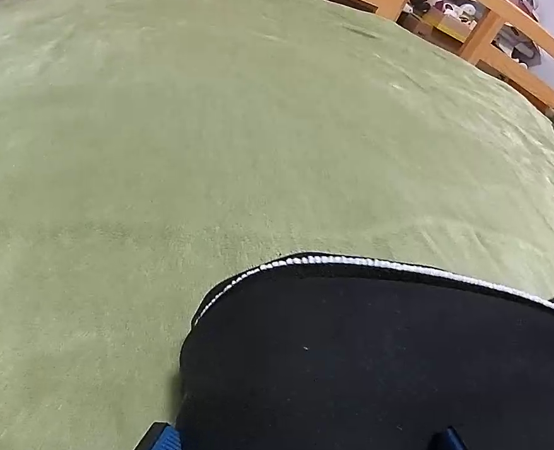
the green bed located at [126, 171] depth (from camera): 23.8 centimeters
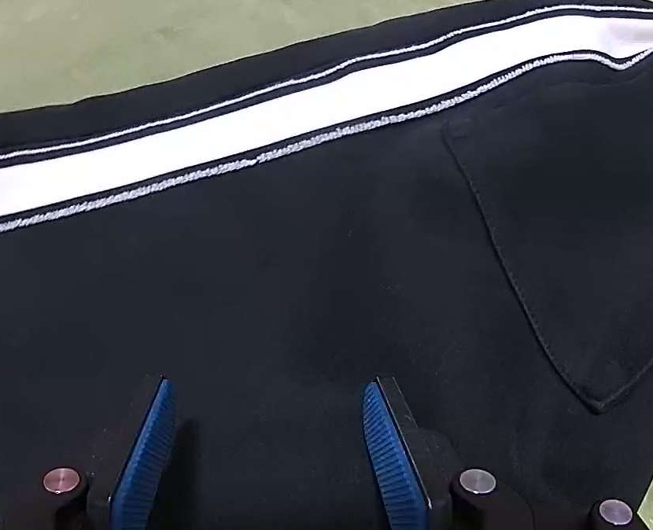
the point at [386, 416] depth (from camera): 10.6 centimeters
